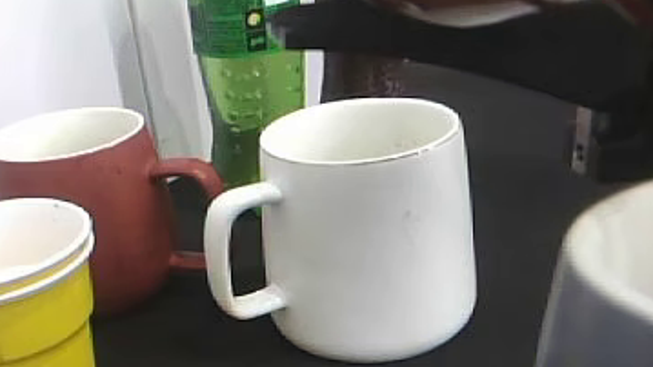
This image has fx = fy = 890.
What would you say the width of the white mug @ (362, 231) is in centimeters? It's about 10.9 cm across.
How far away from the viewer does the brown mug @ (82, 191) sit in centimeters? Maybe 39.4 cm.
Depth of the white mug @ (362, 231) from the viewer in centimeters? It's roughly 33.3 cm from the lens.
